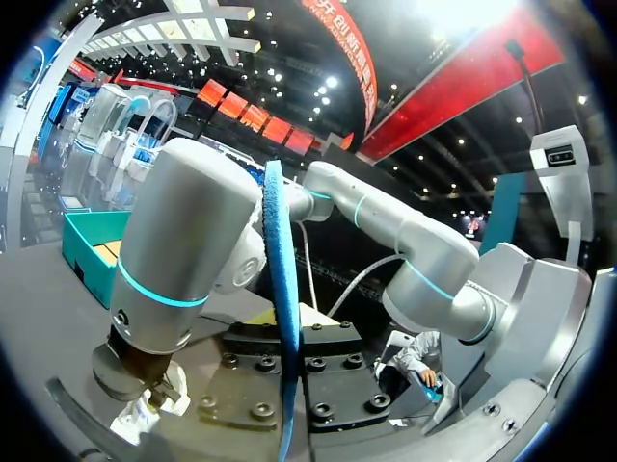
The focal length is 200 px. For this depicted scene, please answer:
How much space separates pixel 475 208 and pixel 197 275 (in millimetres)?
7997

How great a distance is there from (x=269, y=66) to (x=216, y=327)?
6.17m

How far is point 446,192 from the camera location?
562.8 cm

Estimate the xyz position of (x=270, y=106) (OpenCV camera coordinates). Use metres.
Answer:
(-1.050, -4.210, 5.956)

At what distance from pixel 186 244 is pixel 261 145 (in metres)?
6.83

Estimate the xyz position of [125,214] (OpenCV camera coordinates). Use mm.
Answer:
(-718, -66, 604)

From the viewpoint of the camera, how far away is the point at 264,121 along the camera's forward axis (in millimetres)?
6120

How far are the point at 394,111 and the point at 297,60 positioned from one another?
267.1 cm

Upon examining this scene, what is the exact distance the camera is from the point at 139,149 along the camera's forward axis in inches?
146.97

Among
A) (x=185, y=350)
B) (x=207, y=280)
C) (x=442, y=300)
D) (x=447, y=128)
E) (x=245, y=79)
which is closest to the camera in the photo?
(x=207, y=280)

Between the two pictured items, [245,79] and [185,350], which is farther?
[245,79]

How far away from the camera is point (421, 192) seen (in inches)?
240.80

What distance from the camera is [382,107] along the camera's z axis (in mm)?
4283

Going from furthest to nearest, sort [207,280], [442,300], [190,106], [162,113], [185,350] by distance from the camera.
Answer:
1. [190,106]
2. [162,113]
3. [185,350]
4. [442,300]
5. [207,280]

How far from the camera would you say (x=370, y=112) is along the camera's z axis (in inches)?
171.10

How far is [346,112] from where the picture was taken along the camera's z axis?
16.244 feet

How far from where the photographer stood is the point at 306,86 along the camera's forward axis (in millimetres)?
4618

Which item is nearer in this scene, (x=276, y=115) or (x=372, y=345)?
(x=372, y=345)

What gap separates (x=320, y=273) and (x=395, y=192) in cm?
133.8

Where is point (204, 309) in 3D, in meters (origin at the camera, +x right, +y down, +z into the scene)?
(-0.344, 0.282, 0.631)

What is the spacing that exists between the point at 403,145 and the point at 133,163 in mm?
6924

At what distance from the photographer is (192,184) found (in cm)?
11.2

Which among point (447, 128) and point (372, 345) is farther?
point (447, 128)
